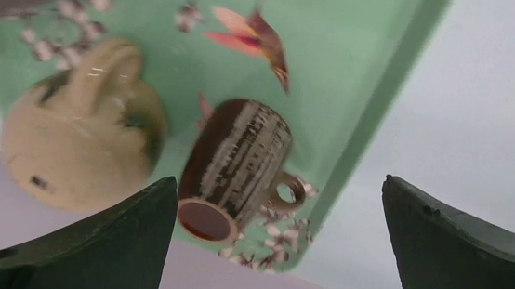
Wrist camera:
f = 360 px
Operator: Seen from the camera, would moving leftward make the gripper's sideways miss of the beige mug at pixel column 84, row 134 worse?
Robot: No
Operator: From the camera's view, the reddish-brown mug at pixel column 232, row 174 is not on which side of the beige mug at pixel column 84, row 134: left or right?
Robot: Left
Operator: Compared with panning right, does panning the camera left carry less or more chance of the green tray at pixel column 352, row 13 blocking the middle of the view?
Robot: Less
